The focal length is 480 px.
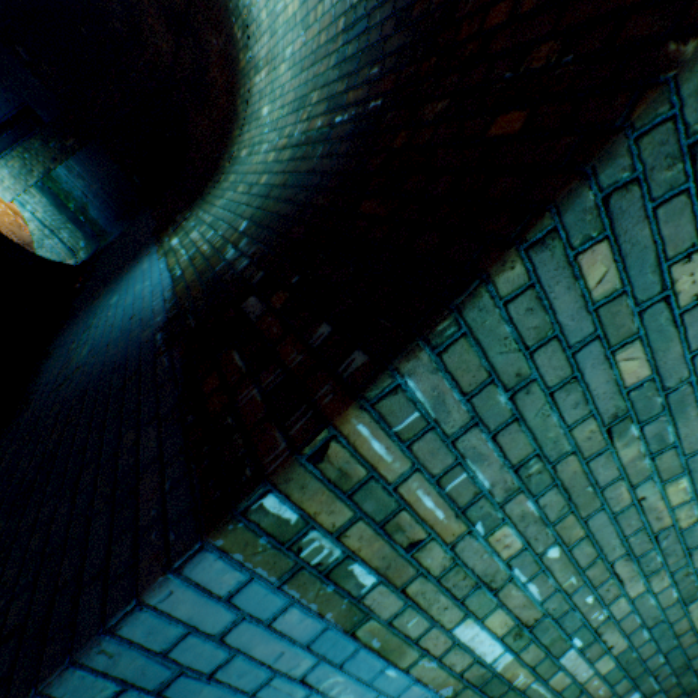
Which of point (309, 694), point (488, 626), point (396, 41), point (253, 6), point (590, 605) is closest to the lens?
point (309, 694)

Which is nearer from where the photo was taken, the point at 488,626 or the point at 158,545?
the point at 158,545

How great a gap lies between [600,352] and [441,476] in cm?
51

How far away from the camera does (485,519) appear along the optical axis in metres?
1.31

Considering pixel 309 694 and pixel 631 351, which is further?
pixel 309 694

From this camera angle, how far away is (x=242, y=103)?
5.89 m

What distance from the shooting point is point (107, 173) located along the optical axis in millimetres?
13927

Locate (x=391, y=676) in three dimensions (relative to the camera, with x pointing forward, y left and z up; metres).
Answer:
(1.43, -0.14, -1.02)

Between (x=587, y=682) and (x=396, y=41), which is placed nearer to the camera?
(x=587, y=682)

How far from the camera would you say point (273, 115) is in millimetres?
4294

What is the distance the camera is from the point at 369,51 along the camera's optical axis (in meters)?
2.48

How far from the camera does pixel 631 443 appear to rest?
1.33 m

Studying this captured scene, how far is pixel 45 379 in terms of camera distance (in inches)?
147

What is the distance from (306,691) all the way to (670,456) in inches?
50.8

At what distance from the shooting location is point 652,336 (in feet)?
3.78

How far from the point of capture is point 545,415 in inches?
48.0

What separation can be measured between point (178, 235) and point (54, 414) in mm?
2834

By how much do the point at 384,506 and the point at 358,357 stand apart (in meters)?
0.38

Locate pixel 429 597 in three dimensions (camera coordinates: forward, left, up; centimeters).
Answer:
(136, -24, -74)

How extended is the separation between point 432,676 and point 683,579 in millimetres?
1102

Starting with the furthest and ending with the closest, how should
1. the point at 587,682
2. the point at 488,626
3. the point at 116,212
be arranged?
the point at 116,212
the point at 587,682
the point at 488,626

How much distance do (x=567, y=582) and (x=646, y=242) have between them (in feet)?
3.87

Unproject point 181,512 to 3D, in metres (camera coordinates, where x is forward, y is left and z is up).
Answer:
(1.21, 0.41, -0.41)
